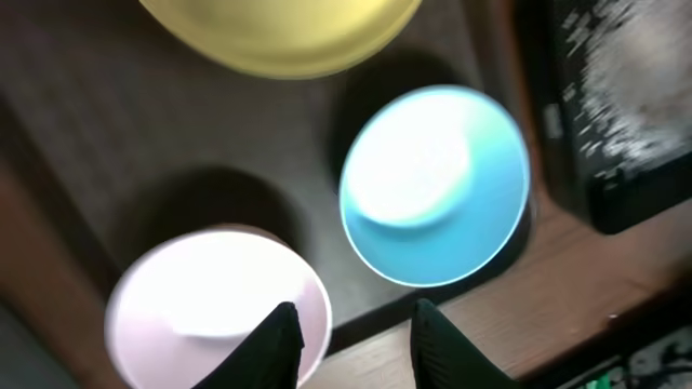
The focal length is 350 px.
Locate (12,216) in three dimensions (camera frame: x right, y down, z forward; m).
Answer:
(-0.199, 0.013, 0.206)

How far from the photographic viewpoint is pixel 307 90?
0.728 ft

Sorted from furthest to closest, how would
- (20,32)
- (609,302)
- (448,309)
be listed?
(609,302), (448,309), (20,32)

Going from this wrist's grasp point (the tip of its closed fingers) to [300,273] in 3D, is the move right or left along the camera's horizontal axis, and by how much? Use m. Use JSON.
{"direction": "left", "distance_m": 0.029}

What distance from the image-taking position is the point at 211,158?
0.22 m

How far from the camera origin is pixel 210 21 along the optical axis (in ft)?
0.65

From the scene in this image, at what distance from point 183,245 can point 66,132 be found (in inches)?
3.83

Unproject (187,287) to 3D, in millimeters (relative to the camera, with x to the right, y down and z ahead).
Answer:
(-103, 59, 224)

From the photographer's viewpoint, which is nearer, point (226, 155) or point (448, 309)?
point (226, 155)

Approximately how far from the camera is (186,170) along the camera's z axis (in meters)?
0.22

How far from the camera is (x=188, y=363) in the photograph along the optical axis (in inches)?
8.96

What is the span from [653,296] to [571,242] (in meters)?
0.12

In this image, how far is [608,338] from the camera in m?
0.34

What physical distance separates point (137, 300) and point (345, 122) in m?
0.16

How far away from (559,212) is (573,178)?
0.05 metres

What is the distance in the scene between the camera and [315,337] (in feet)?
0.72

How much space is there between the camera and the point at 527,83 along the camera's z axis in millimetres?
252

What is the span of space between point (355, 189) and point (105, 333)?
0.640 ft

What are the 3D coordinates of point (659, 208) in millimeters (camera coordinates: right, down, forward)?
(233, 10, 261)

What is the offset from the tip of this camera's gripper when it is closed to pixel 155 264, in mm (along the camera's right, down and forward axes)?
(-105, 4, 95)

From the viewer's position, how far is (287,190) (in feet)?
0.77

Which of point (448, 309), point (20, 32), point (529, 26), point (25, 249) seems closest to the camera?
point (20, 32)

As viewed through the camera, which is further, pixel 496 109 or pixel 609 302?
pixel 609 302

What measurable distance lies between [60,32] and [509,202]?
0.28 meters

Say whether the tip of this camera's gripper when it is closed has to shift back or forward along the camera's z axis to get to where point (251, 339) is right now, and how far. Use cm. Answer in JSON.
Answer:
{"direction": "back", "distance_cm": 2.4}

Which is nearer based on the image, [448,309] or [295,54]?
[295,54]

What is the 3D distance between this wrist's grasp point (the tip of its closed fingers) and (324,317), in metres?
0.12
